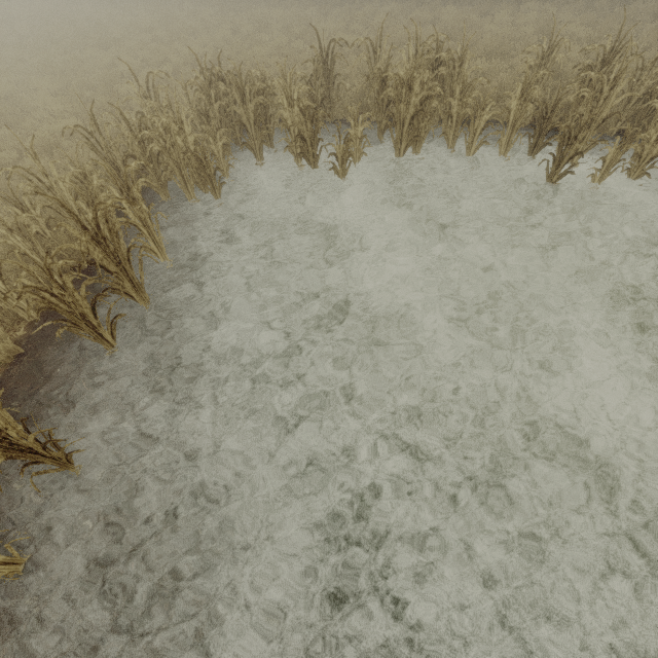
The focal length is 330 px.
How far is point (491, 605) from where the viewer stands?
3.07 meters

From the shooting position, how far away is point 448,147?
7.65m

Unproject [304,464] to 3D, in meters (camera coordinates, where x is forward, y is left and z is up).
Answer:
(3.88, 0.28, -1.59)

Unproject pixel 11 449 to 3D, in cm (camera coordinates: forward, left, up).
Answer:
(328, 316, -120)

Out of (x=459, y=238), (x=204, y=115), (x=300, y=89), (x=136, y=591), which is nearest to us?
(x=136, y=591)

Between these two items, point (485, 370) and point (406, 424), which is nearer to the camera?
point (406, 424)

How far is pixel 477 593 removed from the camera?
123 inches

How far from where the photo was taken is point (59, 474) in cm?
389

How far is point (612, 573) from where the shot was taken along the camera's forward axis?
3174mm

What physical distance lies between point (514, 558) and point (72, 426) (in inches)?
211

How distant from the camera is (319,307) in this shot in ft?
17.5

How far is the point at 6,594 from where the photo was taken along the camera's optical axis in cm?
323

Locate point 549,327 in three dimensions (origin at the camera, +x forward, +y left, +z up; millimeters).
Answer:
(4887, -3276, 23)

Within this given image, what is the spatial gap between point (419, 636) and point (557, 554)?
1585 millimetres

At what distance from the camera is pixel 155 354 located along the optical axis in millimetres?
4863

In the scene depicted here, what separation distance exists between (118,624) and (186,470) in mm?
1389

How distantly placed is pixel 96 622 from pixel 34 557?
39.3 inches

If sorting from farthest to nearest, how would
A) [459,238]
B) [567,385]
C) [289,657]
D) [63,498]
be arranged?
[459,238] → [567,385] → [63,498] → [289,657]

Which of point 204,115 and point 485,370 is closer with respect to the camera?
point 485,370

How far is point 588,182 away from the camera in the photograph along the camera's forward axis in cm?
671

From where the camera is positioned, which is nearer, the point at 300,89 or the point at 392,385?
the point at 392,385

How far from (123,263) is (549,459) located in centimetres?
616

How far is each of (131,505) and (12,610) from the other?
122 cm
